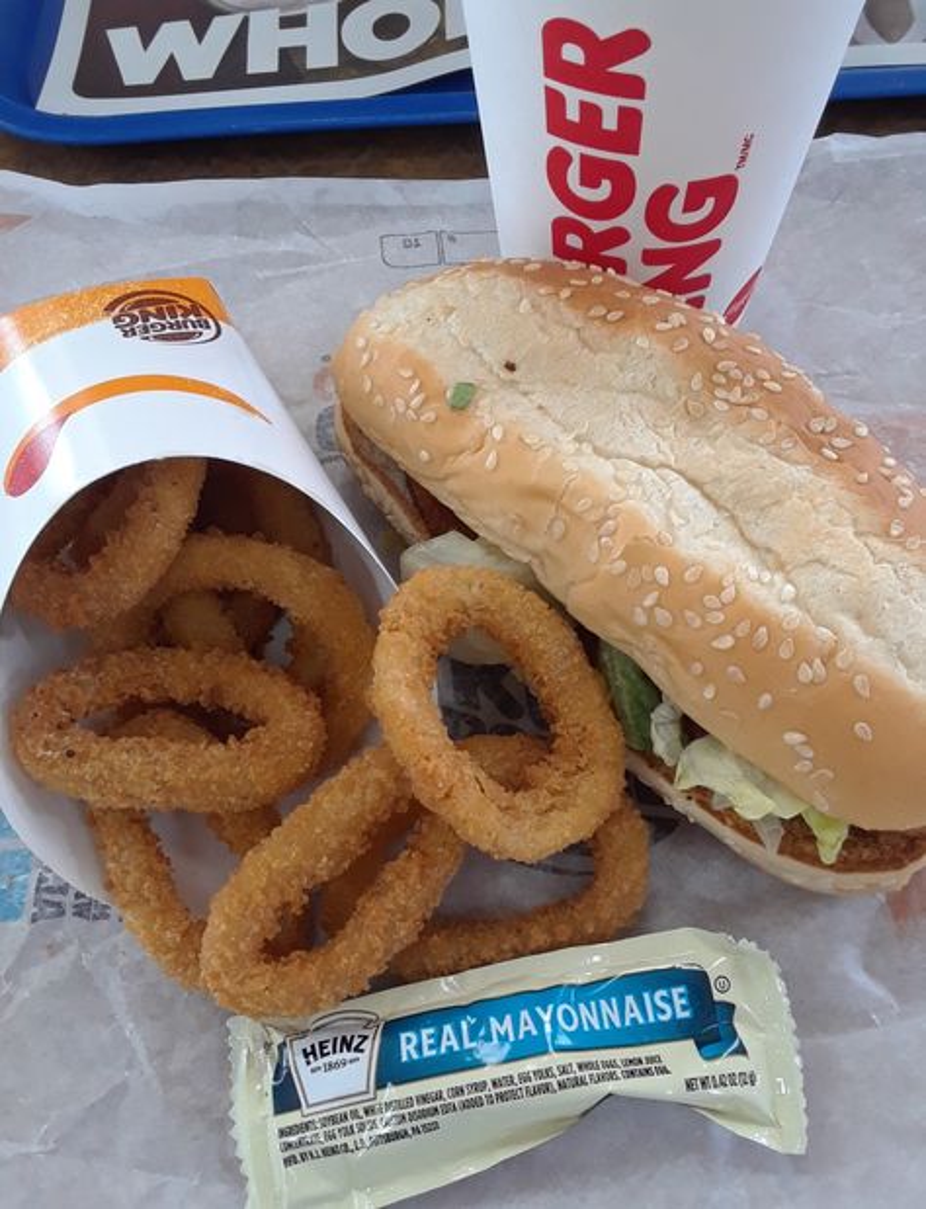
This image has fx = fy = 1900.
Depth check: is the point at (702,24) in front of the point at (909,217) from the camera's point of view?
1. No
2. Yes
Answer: 2
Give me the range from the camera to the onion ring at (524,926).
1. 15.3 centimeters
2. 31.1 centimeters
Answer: 2
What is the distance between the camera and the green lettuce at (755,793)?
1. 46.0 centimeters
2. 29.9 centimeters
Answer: 2
